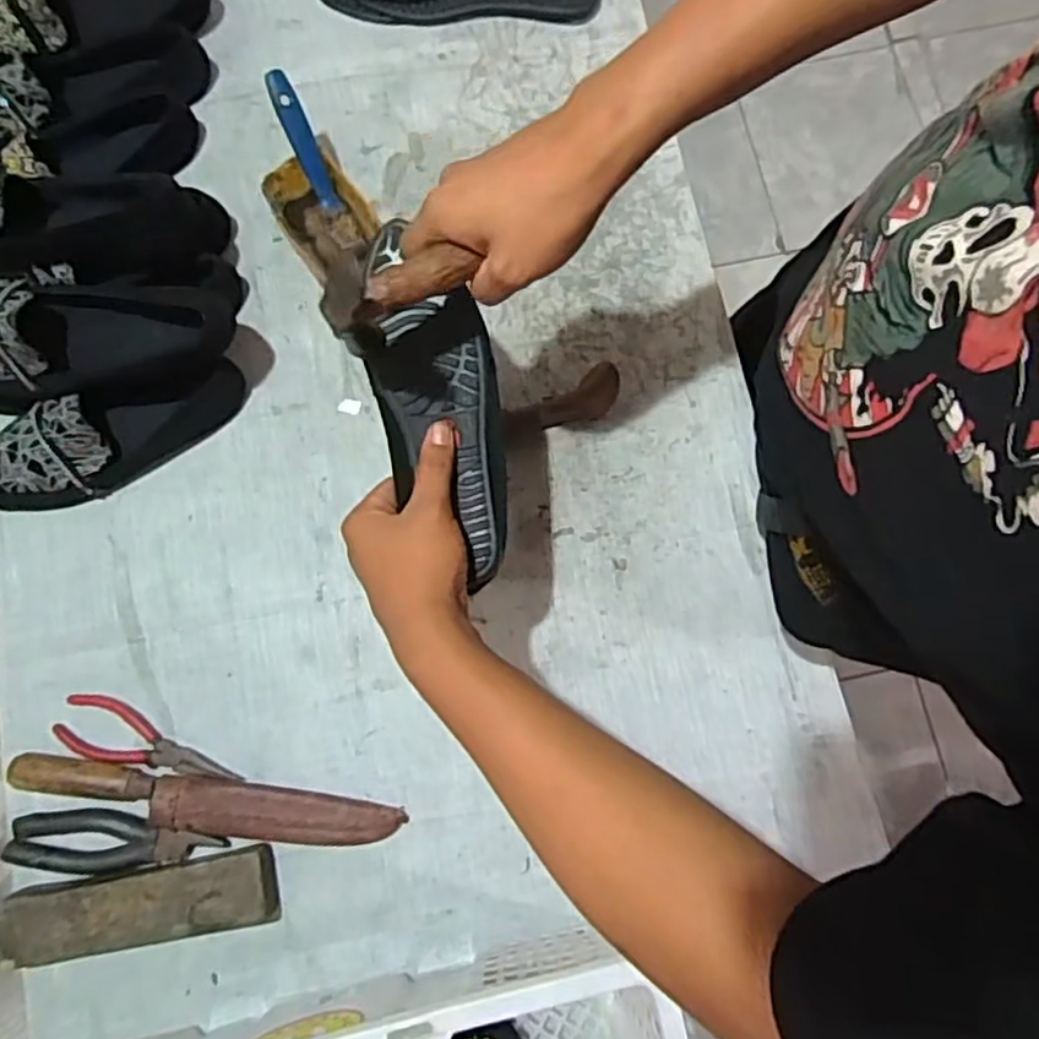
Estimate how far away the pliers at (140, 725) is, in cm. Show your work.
Edges: (60, 744), (235, 772)
Actual size across the view ≈ 14.4 cm
Size in the image = √((235 - 60)² + (772 - 744)²) = 177 px
Focal length ≈ 780 px
Depth = focal length · actual size / size in the image = 780 · 14.4 / 177 = 63.5 cm
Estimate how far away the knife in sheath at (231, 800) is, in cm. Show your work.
Edges: (6, 780), (398, 830)
Actual size across the view ≈ 31.1 cm
Size in the image = √((398 - 6)² + (830 - 780)²) = 395 px
Depth = focal length · actual size / size in the image = 780 · 31.1 / 395 = 61.4 cm
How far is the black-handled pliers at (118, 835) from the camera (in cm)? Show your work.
Edges: (3, 845), (229, 846)
Actual size across the view ≈ 17.8 cm
Size in the image = √((229 - 3)² + (846 - 845)²) = 226 px
Depth = focal length · actual size / size in the image = 780 · 17.8 / 226 = 61.4 cm
